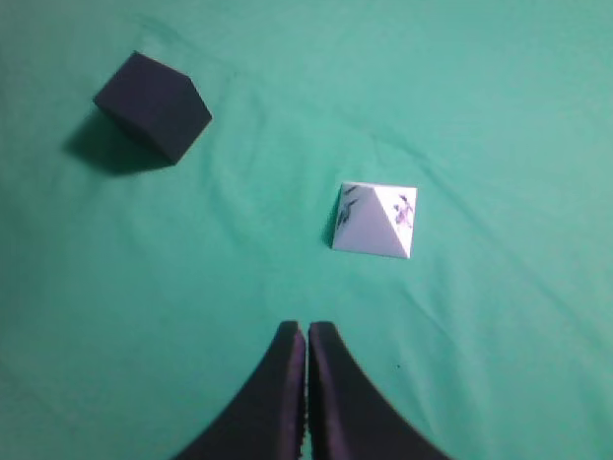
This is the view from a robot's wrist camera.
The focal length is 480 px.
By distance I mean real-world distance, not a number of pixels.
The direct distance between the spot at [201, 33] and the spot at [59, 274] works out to 266 mm.
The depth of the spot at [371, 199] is 394 mm.
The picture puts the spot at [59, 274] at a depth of 406 mm.
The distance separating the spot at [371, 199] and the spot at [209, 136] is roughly 160 mm.
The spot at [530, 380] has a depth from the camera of 347 mm.
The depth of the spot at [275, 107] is 442 mm.
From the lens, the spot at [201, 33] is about 484 mm away.
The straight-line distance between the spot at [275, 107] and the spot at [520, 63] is 220 mm.
